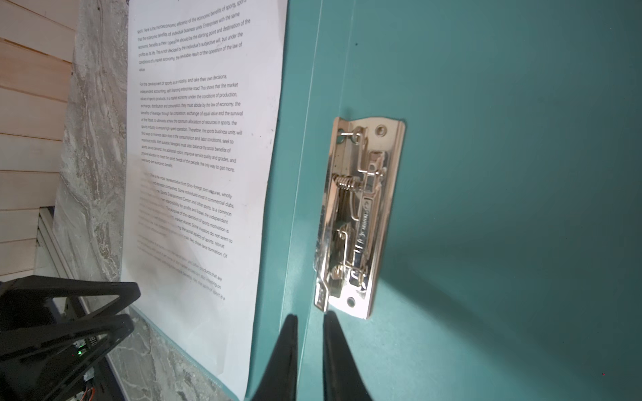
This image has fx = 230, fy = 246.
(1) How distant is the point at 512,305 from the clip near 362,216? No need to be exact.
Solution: The distance is about 7 cm.
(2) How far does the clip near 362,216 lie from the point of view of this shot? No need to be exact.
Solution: 12 cm.
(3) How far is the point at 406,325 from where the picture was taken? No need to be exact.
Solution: About 12 cm.
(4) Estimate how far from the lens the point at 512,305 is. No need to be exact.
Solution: 10 cm.
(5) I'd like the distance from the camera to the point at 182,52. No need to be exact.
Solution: Close to 19 cm.
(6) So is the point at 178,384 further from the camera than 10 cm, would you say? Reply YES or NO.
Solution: YES
